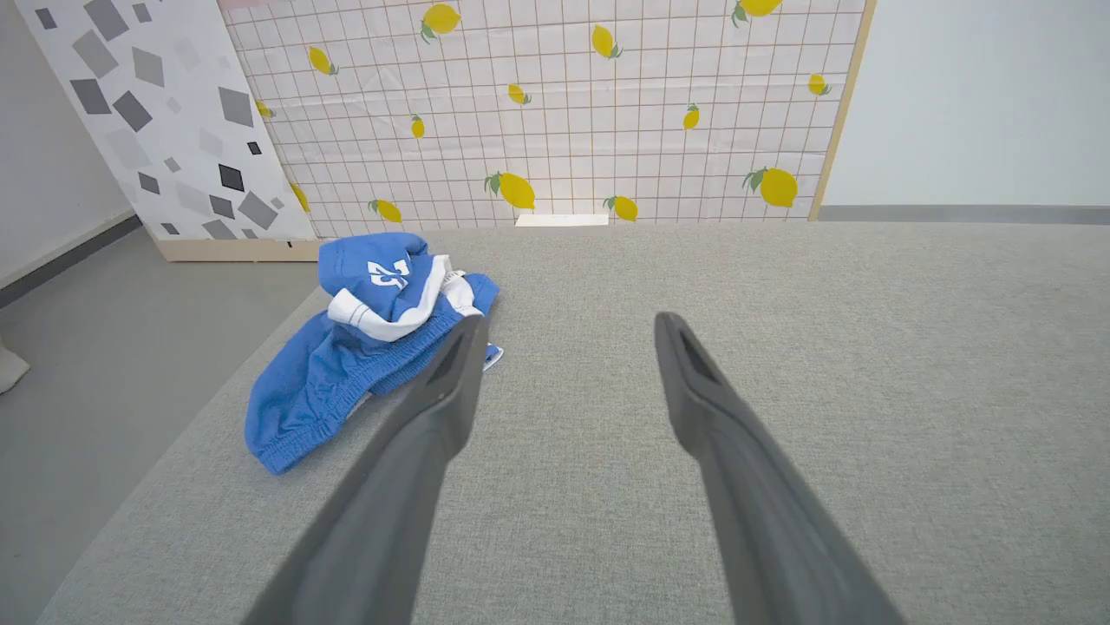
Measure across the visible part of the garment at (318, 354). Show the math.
Physical size ≈ 17.7 cm
Opposite edges: (246, 418), (432, 255)
Size in pixels = sqrt((432 - 246)^2 + (418 - 255)^2) = 247 px
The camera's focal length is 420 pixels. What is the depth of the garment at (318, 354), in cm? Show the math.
Depth = focal length * physical size / size in pixels = 420 * 17.7 / 247 = 30.1 cm
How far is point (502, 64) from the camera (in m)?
0.841
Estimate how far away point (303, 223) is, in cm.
111.8
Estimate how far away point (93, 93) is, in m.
0.962
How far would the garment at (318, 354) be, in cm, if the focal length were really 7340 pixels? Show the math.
Depth = focal length * physical size / size in pixels = 7340 * 17.7 / 247 = 526.0 cm
